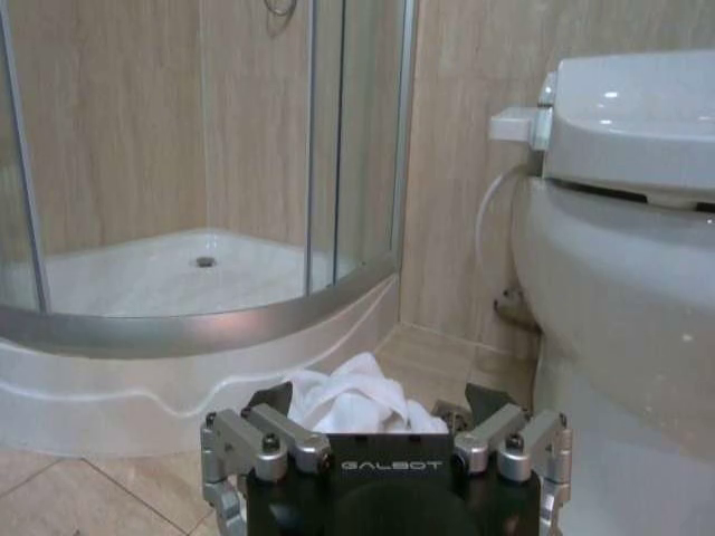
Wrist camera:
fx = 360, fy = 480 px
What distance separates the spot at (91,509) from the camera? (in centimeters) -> 58.1
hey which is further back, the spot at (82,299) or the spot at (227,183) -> spot at (227,183)
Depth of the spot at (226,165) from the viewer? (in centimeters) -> 143.4
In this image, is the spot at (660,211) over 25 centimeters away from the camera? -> Yes
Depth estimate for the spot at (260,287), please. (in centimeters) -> 110.1
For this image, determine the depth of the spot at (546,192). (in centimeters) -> 51.6
